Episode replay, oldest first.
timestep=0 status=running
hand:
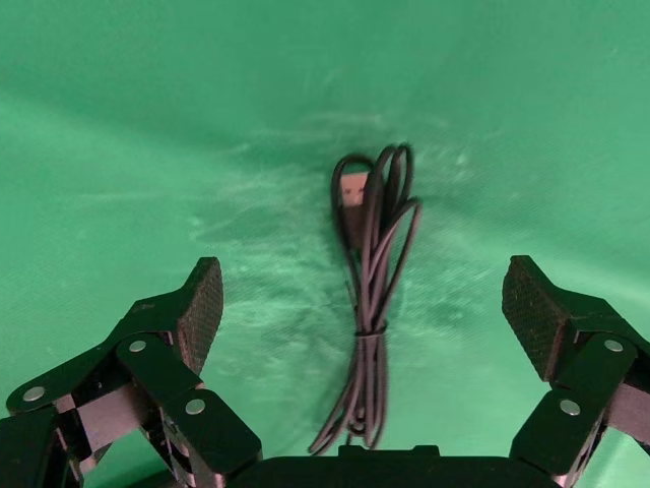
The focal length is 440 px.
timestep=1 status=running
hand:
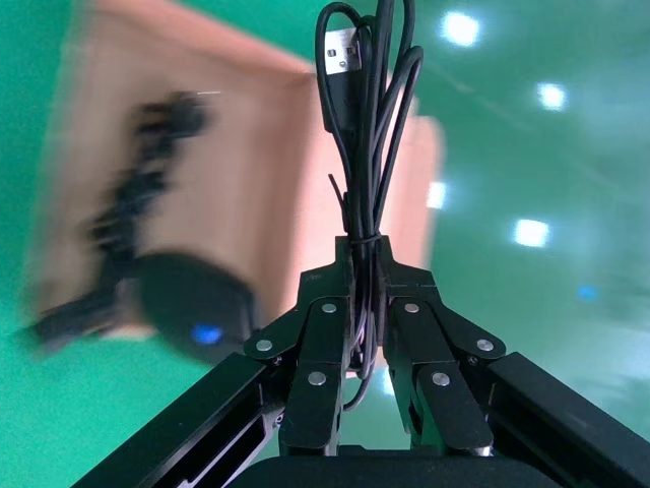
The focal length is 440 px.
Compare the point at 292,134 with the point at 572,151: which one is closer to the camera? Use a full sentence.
Of the point at 292,134 and the point at 572,151, the lower depth value goes to the point at 292,134.
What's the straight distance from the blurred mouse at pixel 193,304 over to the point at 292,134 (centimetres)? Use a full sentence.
Measured point to point, the blurred mouse at pixel 193,304 and the point at 292,134 are 16.8 centimetres apart.
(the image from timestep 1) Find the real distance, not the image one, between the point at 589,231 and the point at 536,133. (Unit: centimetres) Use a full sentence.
The actual distance between the point at 589,231 and the point at 536,133 is close to 24.2 centimetres.
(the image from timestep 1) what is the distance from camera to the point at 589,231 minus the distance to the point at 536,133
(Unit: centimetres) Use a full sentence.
Subtracting the depth of the point at 536,133 from that of the point at 589,231 gives 11.5 centimetres.
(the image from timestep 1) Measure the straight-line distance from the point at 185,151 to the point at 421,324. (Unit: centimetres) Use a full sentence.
Going straight from the point at 185,151 to the point at 421,324 covers 29.7 centimetres.
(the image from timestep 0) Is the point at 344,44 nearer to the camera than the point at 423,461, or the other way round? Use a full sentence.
The nearer to the camera, of the point at 423,461 and the point at 344,44, is the point at 423,461.
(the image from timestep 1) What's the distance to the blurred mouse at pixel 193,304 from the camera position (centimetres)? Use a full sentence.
From where the picture was taken, the blurred mouse at pixel 193,304 is about 36.2 centimetres away.
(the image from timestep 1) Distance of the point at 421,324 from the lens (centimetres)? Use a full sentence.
In camera coordinates, the point at 421,324 has a depth of 10.6 centimetres.
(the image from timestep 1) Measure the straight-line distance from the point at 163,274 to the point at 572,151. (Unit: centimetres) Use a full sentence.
From the point at 163,274 to the point at 572,151 it is 69.1 centimetres.
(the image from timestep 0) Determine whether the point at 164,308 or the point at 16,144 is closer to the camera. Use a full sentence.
Between the point at 164,308 and the point at 16,144, the lens is nearest to the point at 164,308.
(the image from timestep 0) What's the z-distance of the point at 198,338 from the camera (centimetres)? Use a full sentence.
The distance from the camera to the point at 198,338 comes out to 12.1 centimetres.
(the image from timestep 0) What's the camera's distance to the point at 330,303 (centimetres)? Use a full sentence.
Relative to the camera, the point at 330,303 sits at a depth of 19.9 centimetres.
